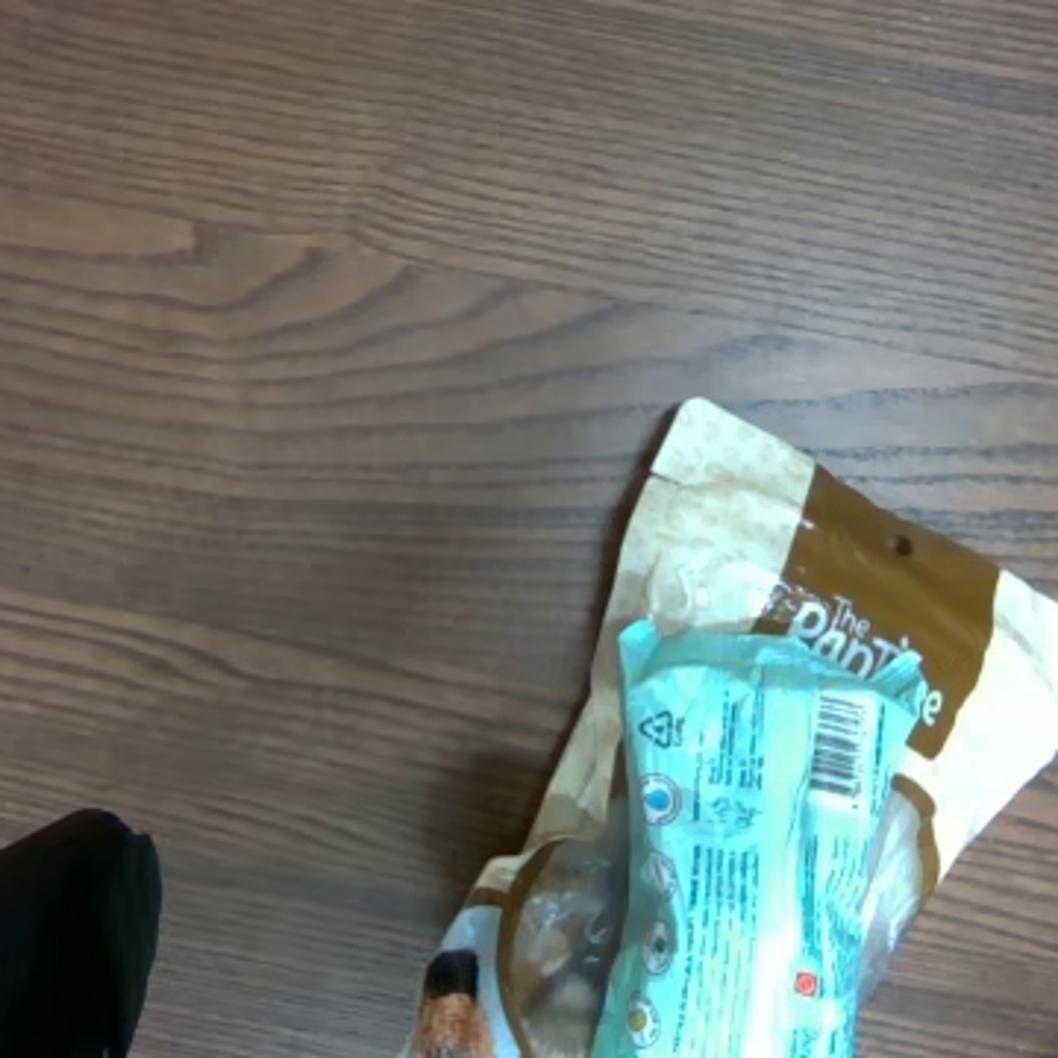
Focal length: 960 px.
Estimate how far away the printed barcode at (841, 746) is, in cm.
23.8
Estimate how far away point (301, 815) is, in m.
0.298
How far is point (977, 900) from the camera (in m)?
0.298
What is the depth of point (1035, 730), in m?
0.288
